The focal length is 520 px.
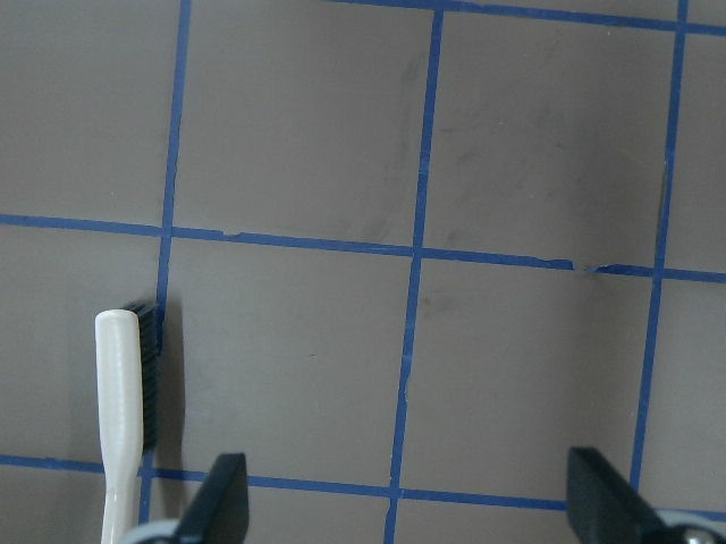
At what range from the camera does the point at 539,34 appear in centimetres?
50.4

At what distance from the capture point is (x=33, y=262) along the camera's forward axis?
50.9 centimetres

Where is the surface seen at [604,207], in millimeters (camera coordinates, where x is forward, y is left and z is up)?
(509, -228, 59)

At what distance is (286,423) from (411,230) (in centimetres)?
22.5

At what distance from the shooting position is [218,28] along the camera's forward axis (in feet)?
1.645

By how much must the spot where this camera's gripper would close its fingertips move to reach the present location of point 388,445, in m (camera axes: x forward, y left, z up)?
(0.356, -0.008, -0.115)

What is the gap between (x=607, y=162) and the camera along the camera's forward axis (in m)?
0.508

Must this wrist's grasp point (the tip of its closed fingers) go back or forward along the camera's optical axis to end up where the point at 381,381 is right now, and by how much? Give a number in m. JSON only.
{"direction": "forward", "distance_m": 0.355}

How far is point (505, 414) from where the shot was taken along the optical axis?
515mm

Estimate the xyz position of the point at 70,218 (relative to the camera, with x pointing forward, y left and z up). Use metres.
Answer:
(0.508, 0.290, 0.049)

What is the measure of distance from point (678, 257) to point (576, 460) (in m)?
0.451

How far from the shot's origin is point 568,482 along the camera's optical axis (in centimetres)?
14.4

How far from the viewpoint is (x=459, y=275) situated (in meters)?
0.511

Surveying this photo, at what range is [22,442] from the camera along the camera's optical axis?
0.515 m

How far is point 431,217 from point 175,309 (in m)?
0.266

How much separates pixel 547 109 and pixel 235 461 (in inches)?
18.48

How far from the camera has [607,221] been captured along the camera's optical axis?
1.672 ft

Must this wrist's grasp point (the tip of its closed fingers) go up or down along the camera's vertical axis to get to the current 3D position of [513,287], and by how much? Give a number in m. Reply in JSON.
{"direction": "up", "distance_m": 0.042}

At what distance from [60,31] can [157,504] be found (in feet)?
1.546

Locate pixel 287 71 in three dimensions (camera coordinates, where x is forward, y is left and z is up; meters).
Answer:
(0.504, 0.079, 0.189)

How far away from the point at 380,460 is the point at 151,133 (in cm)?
38.9

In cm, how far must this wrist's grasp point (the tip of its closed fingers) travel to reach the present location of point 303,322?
36.1
